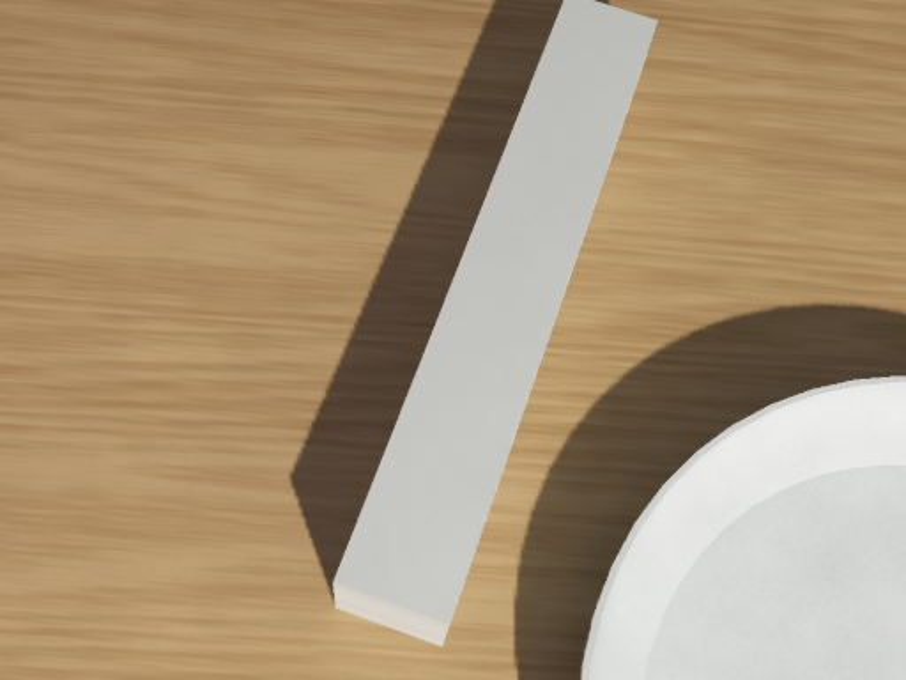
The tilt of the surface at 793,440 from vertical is 49°.
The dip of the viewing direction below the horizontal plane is 64°.
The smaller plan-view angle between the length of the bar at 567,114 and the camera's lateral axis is 71°.
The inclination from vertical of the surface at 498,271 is 90°.
